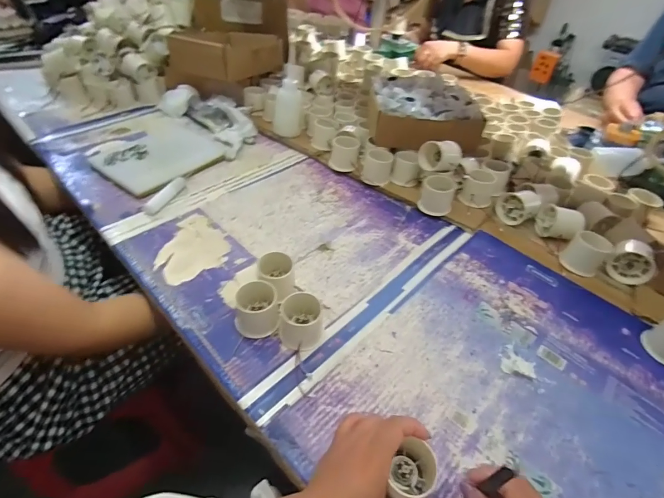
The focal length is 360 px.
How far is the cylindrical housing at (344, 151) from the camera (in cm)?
72.0
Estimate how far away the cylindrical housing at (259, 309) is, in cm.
46.5
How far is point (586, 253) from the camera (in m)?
0.55
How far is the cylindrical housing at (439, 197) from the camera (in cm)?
64.0
